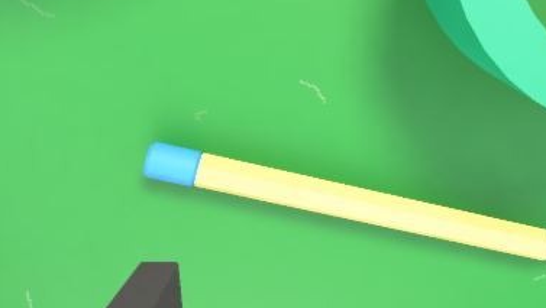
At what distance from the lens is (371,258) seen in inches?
8.75

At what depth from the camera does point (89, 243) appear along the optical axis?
0.728 feet

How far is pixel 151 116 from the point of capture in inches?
8.28

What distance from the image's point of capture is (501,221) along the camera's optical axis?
212 millimetres

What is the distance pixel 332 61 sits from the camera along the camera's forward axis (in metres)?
0.204

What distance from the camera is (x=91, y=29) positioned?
204 mm

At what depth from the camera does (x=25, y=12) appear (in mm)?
203

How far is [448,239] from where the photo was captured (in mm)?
213

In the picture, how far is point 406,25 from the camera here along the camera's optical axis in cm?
20.1

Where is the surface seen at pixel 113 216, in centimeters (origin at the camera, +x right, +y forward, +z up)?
(-4.6, 21.9, -1.8)
